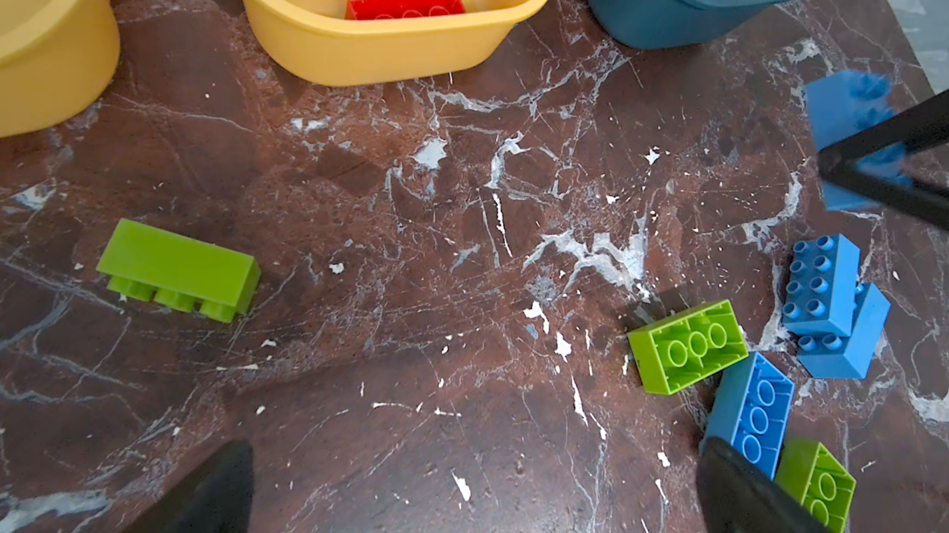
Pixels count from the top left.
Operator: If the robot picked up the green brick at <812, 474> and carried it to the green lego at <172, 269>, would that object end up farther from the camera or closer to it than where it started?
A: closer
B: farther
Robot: A
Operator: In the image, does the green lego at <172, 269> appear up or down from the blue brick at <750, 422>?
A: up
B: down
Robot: A
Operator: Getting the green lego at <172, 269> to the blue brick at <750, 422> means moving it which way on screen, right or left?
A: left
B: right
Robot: B
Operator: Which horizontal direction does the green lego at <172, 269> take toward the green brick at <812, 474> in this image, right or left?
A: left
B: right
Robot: B
